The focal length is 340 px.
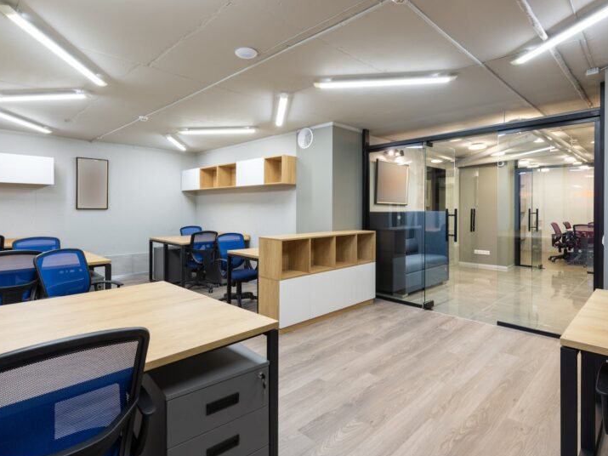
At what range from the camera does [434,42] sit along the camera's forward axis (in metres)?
2.59

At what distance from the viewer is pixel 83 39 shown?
2447mm

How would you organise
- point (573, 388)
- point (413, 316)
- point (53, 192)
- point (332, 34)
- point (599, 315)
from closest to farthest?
point (573, 388) < point (599, 315) < point (332, 34) < point (413, 316) < point (53, 192)

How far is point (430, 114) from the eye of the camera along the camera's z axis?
4.64m

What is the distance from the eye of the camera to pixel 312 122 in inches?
193

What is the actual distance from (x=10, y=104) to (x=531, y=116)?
271 inches

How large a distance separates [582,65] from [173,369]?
3.99 metres

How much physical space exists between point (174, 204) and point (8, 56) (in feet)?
16.2

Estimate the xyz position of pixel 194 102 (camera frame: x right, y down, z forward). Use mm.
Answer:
(-1363, -1555, 4042)

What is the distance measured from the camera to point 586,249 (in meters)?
5.16

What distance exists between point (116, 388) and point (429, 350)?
3048mm

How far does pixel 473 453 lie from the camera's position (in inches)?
81.5

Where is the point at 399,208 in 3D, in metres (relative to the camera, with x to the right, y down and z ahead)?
(1.53, -0.33, 5.62)

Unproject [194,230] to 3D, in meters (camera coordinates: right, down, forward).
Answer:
(-2.38, 0.02, 7.22)

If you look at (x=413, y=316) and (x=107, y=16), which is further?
(x=413, y=316)

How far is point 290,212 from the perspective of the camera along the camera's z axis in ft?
18.6

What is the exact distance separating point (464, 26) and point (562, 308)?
13.3 feet

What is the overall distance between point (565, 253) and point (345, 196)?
4141 mm

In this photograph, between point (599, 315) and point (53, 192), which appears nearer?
point (599, 315)

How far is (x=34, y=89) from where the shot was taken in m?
3.50

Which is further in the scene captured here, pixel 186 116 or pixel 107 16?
pixel 186 116

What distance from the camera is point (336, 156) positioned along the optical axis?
4.98 m

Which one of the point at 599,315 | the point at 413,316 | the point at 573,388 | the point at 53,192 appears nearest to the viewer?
the point at 573,388
